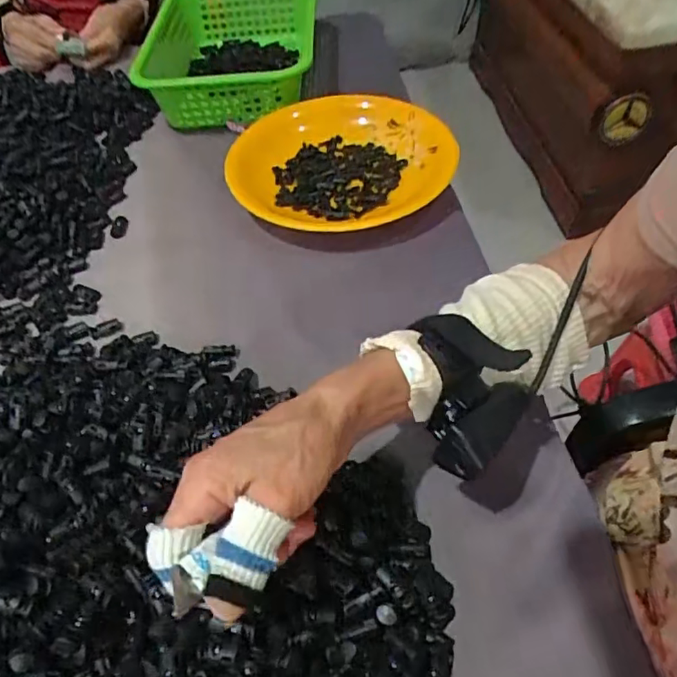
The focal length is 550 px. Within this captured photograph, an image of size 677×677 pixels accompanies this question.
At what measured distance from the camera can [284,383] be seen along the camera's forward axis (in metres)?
0.577

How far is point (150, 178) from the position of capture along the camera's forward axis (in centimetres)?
65.7

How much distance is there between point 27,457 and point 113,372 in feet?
0.283

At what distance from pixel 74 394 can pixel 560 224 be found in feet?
4.082

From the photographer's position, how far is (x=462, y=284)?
0.621 meters

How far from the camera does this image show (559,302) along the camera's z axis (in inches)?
13.93

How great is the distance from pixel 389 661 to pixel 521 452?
0.169 meters

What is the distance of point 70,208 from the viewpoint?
0.593 m

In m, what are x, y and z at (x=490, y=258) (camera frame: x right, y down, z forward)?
(0.389, -0.207, 1.418)

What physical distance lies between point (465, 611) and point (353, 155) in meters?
0.499

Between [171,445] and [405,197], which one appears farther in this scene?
[405,197]

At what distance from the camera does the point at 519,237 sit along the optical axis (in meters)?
1.401

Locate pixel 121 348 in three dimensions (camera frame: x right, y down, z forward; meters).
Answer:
(-0.183, 0.008, 0.467)

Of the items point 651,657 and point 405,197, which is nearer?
point 651,657

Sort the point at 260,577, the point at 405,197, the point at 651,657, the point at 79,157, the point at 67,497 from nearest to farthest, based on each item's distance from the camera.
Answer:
the point at 260,577
the point at 651,657
the point at 67,497
the point at 405,197
the point at 79,157

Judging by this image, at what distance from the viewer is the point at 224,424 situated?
409 mm

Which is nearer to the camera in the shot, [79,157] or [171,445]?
[171,445]

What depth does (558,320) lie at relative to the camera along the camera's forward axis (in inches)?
14.03

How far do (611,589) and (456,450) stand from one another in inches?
5.66

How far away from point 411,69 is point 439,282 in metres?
1.410

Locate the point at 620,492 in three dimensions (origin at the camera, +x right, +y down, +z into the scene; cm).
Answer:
(20.1, 11.0, 39.4)

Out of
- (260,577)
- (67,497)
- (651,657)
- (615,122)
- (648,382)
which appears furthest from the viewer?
(615,122)

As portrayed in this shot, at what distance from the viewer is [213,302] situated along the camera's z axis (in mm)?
544
